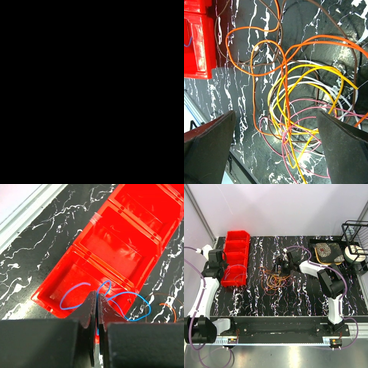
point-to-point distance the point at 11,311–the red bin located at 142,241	32 centimetres
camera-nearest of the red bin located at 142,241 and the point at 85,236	The point at 85,236
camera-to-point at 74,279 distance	35 centimetres
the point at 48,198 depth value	37 centimetres
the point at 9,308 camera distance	32 centimetres
